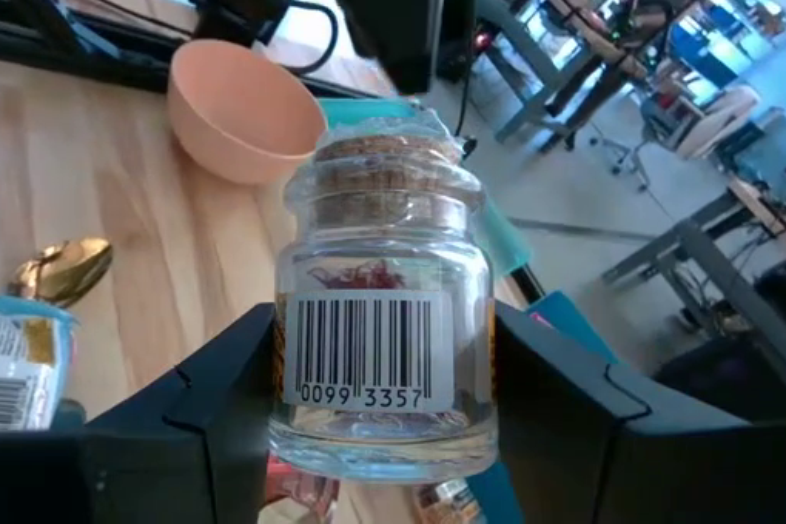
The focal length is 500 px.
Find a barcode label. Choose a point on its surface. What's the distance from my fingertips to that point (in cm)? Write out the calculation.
Where the fingertips would meet: pixel (387, 327), depth ≈ 10.9 cm
Barcode label: pixel (369, 338), depth ≈ 7.6 cm
Forward = object depth − fingertip depth = 7.6 − 10.9 = -3.3 cm
Right of the fingertips ≈ -0.6 cm
Down from the fingertips ≈ -0.4 cm
Distance = √(forward² + right² + down²) = √((-3.3)² + (-0.6)² + (-0.4)²) = 3.4 cm
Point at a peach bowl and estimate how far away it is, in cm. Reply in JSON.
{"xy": [245, 114], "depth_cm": 50.8}
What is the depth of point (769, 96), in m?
3.99
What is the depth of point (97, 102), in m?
0.44
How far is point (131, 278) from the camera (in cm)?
35.4
